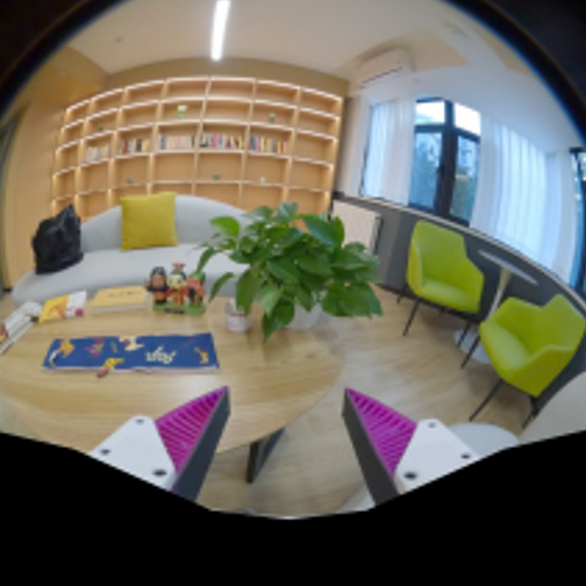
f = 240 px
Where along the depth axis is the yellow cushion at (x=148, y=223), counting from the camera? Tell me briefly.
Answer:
131.2 cm from the camera.
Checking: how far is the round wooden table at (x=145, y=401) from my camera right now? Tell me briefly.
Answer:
Its depth is about 37.2 cm.
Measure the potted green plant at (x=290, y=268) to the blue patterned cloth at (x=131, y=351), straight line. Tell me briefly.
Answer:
Around 42.5 cm, point to point.
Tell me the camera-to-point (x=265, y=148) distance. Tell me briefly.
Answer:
About 271.1 cm from the camera.
